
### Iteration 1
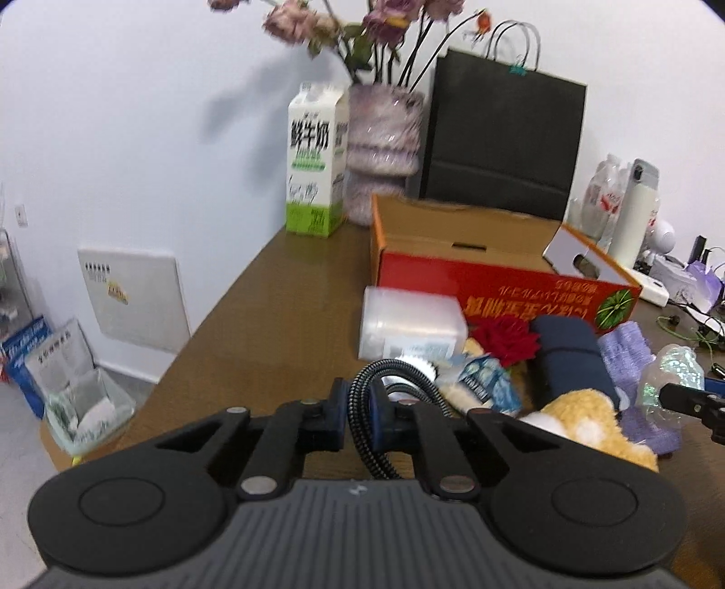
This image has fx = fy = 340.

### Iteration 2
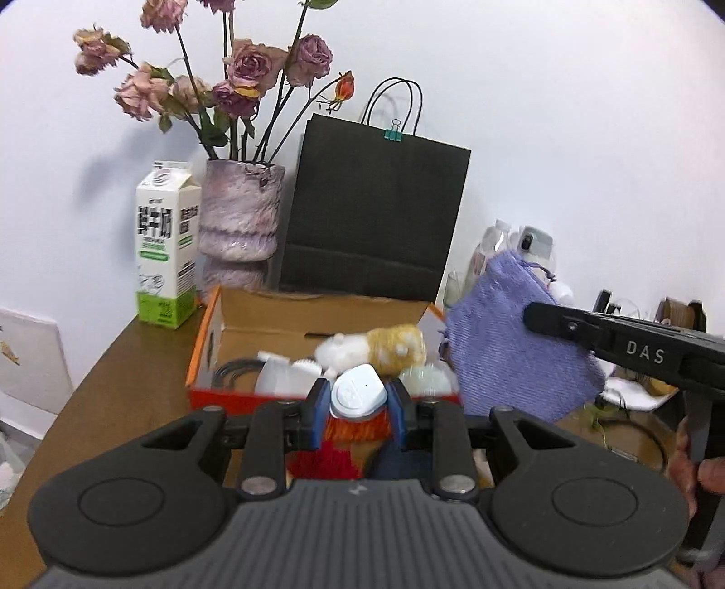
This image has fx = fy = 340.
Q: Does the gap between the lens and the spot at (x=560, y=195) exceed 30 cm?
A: Yep
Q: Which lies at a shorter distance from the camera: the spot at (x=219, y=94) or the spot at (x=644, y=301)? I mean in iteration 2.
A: The spot at (x=219, y=94)
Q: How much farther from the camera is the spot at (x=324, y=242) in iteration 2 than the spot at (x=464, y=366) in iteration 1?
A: 25.6 cm
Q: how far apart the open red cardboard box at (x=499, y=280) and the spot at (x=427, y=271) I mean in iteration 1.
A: Approximately 7.2 cm
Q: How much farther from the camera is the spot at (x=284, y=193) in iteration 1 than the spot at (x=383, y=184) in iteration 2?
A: 18.0 cm
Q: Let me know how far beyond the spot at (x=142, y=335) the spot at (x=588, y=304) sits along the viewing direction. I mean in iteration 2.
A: Approximately 36.3 cm
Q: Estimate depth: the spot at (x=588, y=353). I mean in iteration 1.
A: Approximately 24.8 cm
